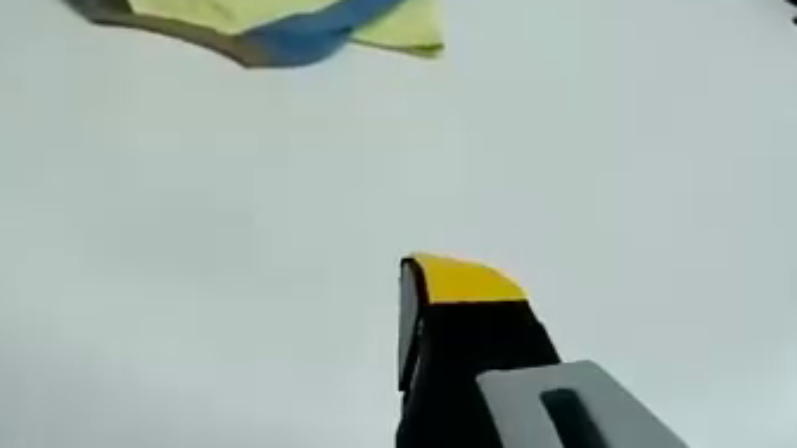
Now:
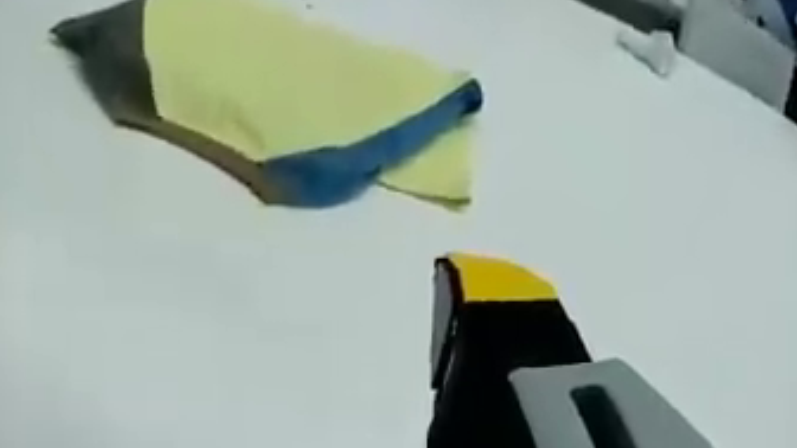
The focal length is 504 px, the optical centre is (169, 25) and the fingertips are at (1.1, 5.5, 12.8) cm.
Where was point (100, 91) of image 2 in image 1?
[75, 0]
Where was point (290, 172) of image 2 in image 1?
[264, 39]
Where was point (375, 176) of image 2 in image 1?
[347, 34]
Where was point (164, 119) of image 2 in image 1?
[139, 13]
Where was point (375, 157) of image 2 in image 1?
[344, 18]
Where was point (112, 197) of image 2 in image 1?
[100, 83]
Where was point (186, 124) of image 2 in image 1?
[160, 14]
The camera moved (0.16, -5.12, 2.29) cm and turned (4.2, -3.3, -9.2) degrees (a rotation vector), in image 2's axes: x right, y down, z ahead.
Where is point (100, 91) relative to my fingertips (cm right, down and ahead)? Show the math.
Match in image 1: (75, 0)
Lens distortion: small
With the camera's turn undone = (75, 0) rotated by (-4.2, 3.3, 9.2) degrees = (107, 25)
Parallax in y = 25 - 91 = -66 px
Pixels from centre = 25 - 25 = 0 px
Depth = (focal length × move down - pixels from centre × move ahead) / parallax = (504 × (-5.12) - 0 × 2.29) / (-66) = (-2580.48 - 0) / (-66) = -2580.48 / (-66) = 39.1 cm
Right of the camera = (x - centre x) × depth / focal length = (100 - 169) × 39.1 / 504 = -5.4 cm
Down from the camera = (y - centre y) × depth / focal length = (91 - 25) × 39.1 / 504 = 5.1 cm
From the fingertips = (right, down, depth) - fingertips = (-5.4, 5.1, 39.1) - (1.1, 5.5, 12.8) = (-6.5, -0.4, 26.3) cm
Between the fingers? no
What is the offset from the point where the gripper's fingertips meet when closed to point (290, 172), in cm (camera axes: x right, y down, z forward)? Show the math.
Match in image 1: (264, 39)
Lens distortion: too large to triangulate
Estimated depth ≈ 32.1 cm
Right of the camera ≈ 8.1 cm
Down from the camera ≈ 9.9 cm
From the fingertips = (right, down, depth) - fingertips = (8.1, 9.9, 32.1) - (1.1, 5.5, 12.8) = (7.0, 4.4, 19.3) cm
Between the fingers? no
